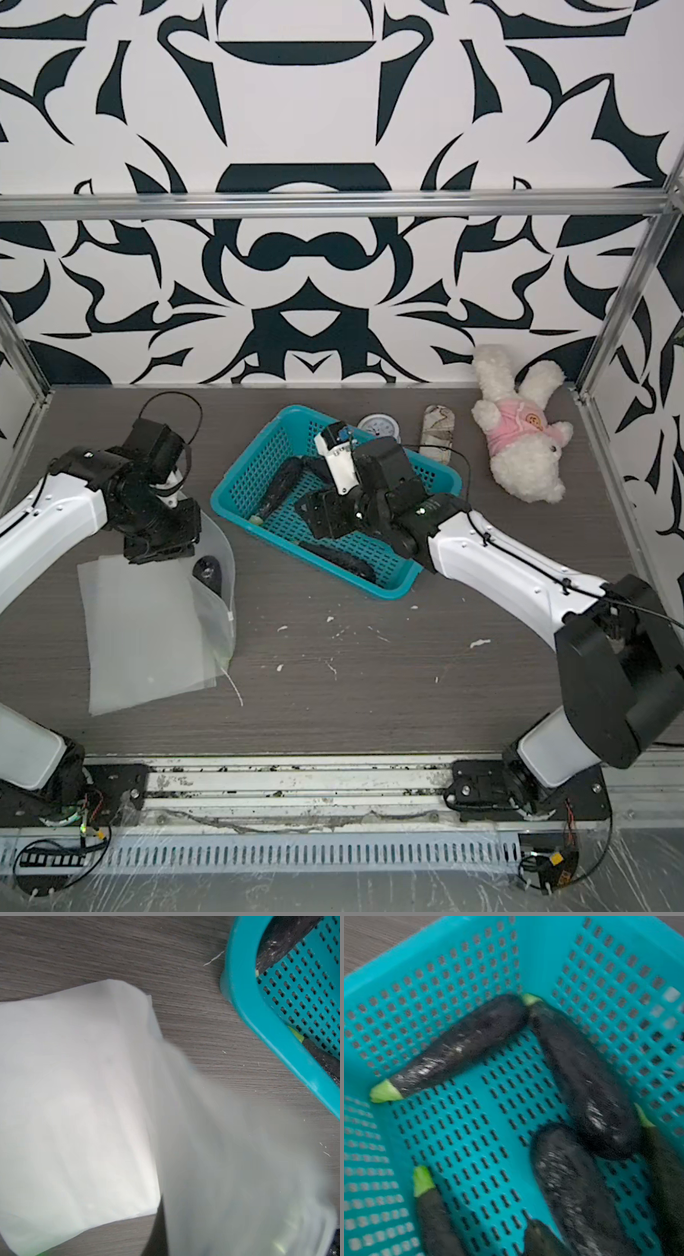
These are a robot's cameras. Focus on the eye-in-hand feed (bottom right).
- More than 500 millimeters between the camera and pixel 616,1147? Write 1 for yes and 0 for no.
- 0
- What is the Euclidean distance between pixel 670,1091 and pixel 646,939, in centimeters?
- 9.9 centimeters.
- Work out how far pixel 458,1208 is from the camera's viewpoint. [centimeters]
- 24.6 centimeters.
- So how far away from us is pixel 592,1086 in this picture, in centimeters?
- 24.5 centimeters.
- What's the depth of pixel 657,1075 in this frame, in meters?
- 0.250 meters.
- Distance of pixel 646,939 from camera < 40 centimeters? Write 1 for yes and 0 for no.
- 1
